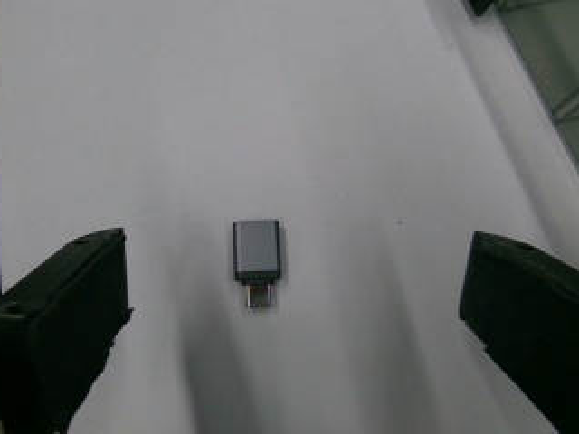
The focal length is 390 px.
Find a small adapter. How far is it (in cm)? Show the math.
Pixel: (256, 232)
Edges: (257, 221), (257, 306)
Span in pixels = 306 - 221 = 85 px
Actual span ≈ 2.6 cm
Distance = focal length · actual span / span in pixels = 390 · 2.6 / 85 = 11.9 cm
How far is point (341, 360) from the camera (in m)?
0.117
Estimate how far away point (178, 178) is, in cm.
13.7
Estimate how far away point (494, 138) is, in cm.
13.5
